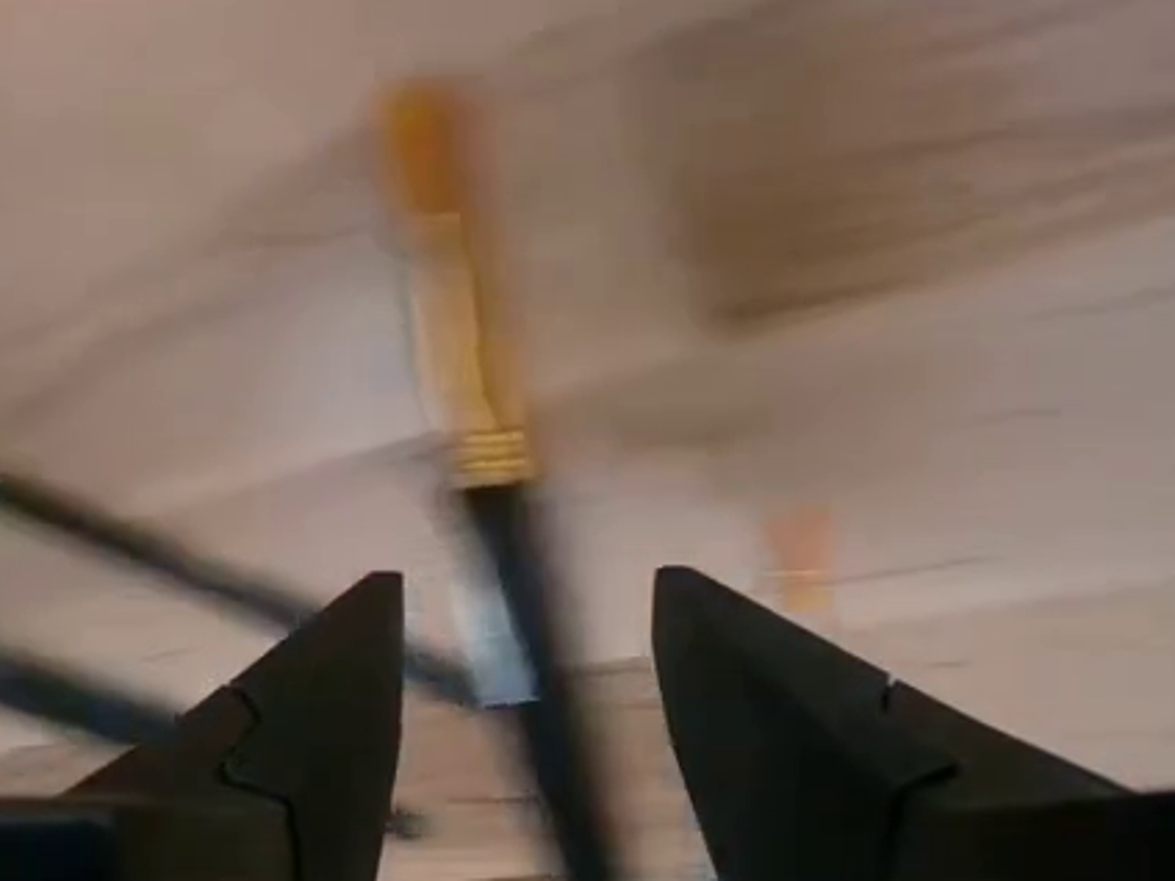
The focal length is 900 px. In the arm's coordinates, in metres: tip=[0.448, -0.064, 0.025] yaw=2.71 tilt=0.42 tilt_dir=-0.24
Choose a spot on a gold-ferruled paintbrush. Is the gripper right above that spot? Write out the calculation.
Gold-ferruled paintbrush: pixel (461, 364)
Spot straight below the gripper: (607, 498)
Error right in the picture ≈ -0.021 m
Error up in the picture ≈ 0.019 m
Picture right, in the arm's axes = (cos(yaw), sin(yaw)) = (cos(2.71), sin(2.71)) = (-0.908, 0.418)
Picture up, in the arm's axes = (-sin(yaw), cos(yaw)) = (-0.418, -0.908)
Move = error right × picture right + error up × picture up = -0.021 × (-0.908, 0.418) + 0.019 × (-0.418, -0.908) = (0.011, -0.026) m
Goal = tip + move = (0.448, -0.064) + (0.011, -0.026) = (0.459, -0.090) m
Length of the move = √(0.011² + (-0.026)²) = 0.028 m
Lined up (within 0.02 m)? 0.028 ≥ 0.02, so no
